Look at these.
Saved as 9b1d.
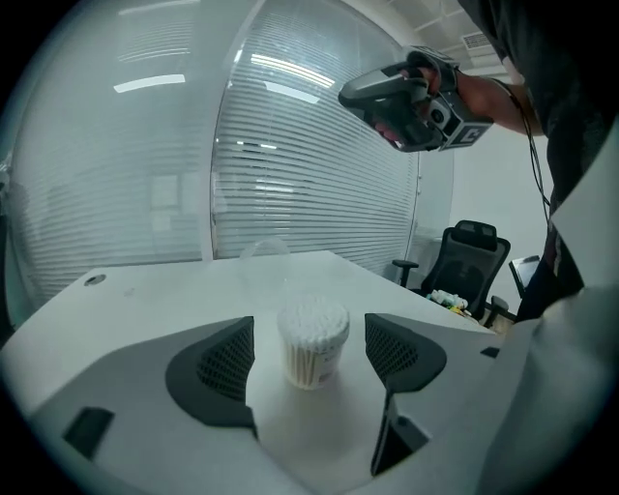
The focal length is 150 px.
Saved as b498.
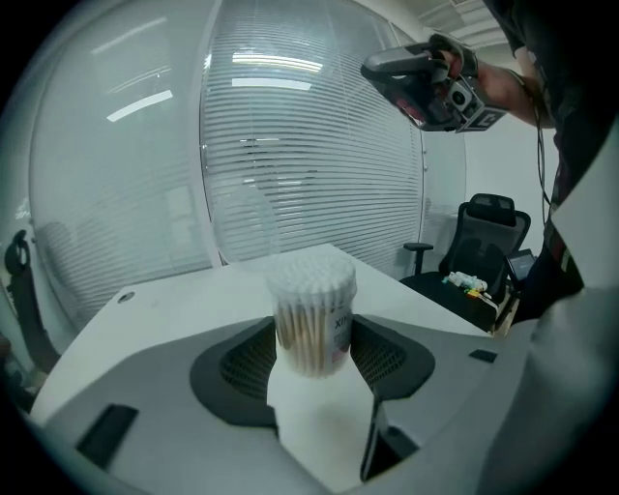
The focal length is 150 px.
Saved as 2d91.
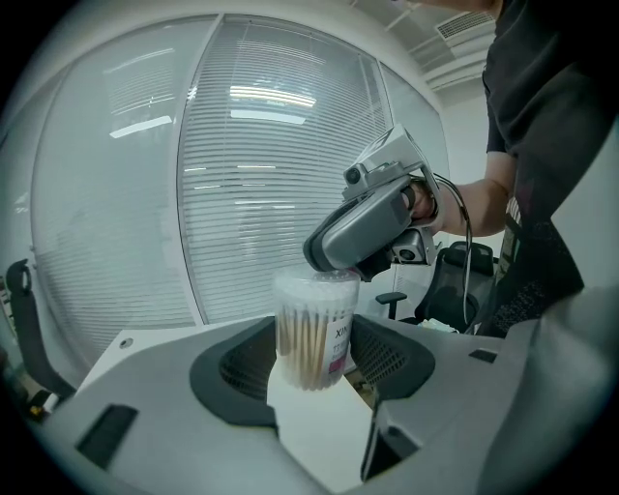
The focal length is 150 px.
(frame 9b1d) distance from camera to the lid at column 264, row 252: 460 mm
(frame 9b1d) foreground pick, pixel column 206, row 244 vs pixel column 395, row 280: pixel column 206, row 244
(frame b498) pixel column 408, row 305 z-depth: 206 mm
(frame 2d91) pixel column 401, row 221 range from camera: 93 mm
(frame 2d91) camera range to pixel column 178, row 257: 387 mm
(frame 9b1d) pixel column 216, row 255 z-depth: 384 mm
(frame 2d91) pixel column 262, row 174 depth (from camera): 472 mm
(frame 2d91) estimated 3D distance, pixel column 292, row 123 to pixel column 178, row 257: 646 mm
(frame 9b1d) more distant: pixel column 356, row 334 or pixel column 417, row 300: pixel column 417, row 300
